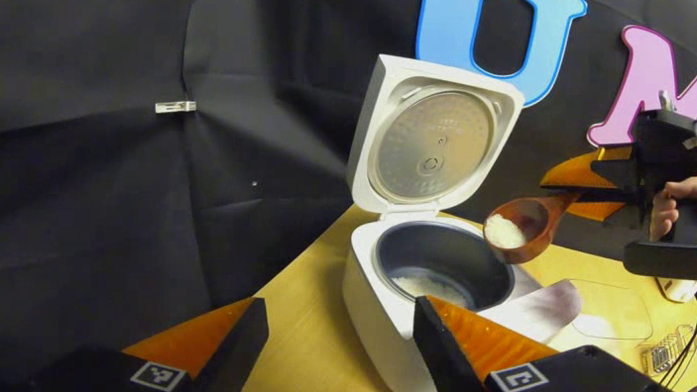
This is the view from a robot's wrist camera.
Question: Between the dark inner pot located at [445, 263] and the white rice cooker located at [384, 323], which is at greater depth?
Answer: The dark inner pot sits farther back.

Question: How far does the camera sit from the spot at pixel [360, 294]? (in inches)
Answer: Around 15.3in.

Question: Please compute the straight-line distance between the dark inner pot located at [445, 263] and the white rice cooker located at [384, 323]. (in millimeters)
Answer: About 220mm.

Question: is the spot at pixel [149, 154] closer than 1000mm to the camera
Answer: yes

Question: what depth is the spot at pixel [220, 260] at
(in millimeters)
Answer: I'd estimate 806mm.

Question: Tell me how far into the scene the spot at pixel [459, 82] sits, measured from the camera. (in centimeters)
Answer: About 33.4cm from the camera.

